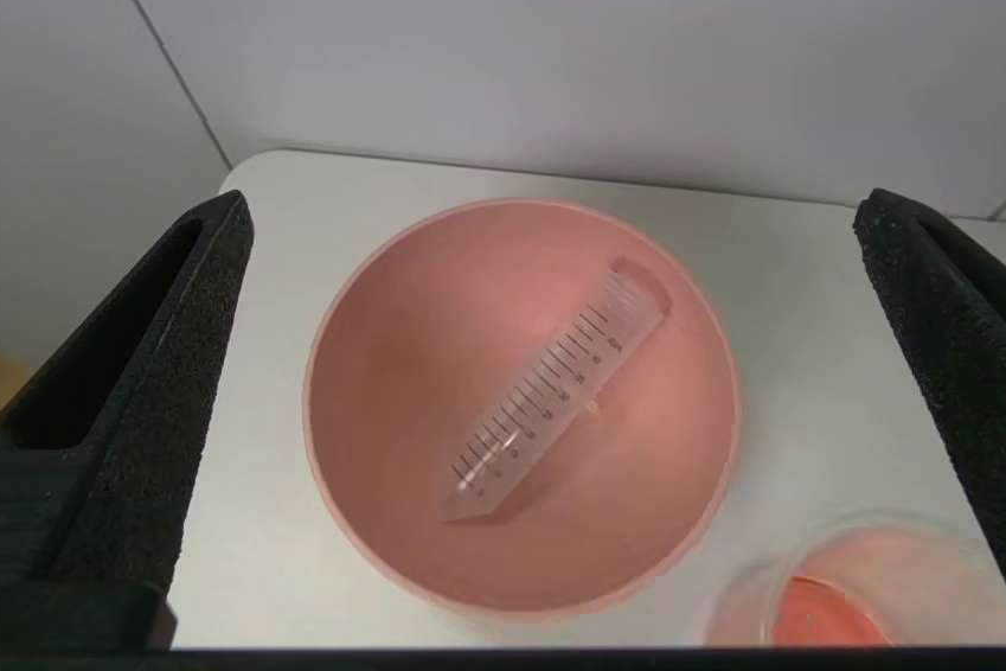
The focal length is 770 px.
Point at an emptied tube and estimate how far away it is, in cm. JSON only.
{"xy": [558, 394], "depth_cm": 28.4}
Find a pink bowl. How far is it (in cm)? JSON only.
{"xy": [385, 481], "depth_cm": 28.7}
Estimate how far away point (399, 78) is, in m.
0.349
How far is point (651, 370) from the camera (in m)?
0.300
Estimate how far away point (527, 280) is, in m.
0.324
